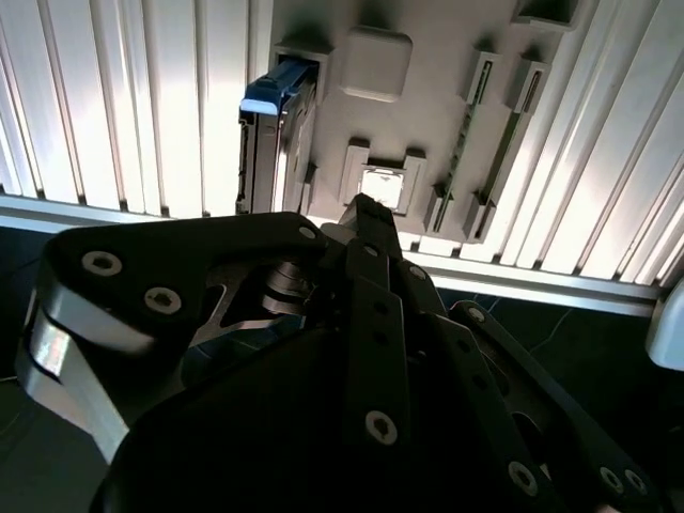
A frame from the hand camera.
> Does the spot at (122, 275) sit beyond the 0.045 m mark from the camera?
Yes
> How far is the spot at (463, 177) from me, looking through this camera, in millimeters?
Approx. 358 mm
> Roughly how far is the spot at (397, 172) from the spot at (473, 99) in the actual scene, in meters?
Approx. 0.080 m
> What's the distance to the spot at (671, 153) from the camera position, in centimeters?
Approx. 34.5 cm
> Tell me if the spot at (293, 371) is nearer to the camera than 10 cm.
Yes
